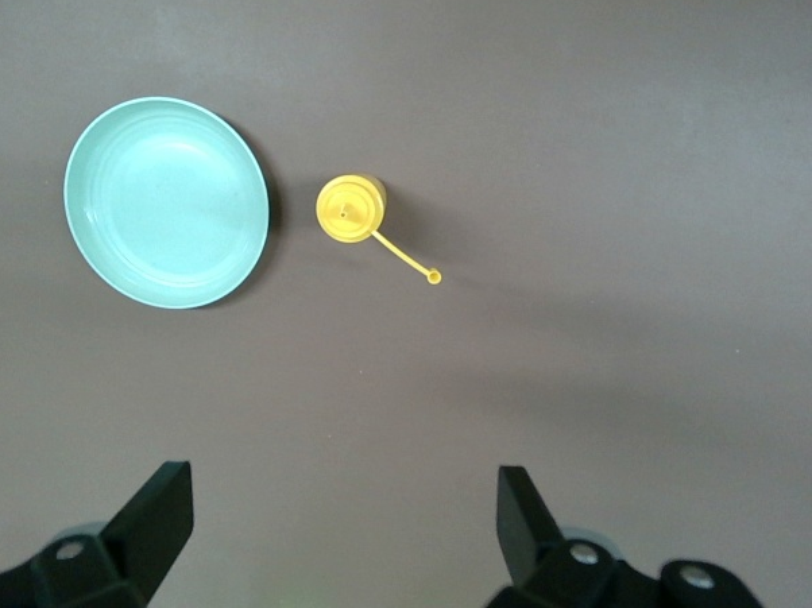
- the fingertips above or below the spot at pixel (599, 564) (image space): Above
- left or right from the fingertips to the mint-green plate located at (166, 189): Left
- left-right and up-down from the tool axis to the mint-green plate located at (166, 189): Left: 19.7 centimeters / up: 11.4 centimeters
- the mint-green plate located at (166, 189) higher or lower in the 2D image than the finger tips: Higher
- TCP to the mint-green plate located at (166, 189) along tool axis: 36.0 centimeters
